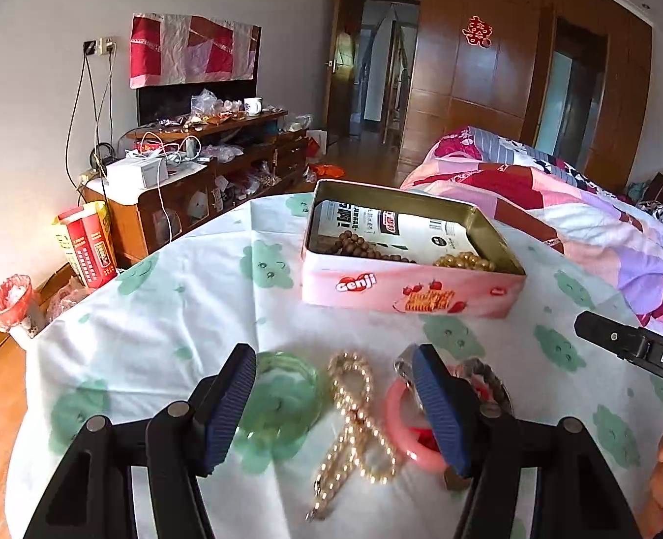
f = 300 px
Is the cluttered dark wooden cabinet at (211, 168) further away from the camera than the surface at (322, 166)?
no
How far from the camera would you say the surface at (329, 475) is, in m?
0.13 meters
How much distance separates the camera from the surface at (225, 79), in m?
1.36 meters
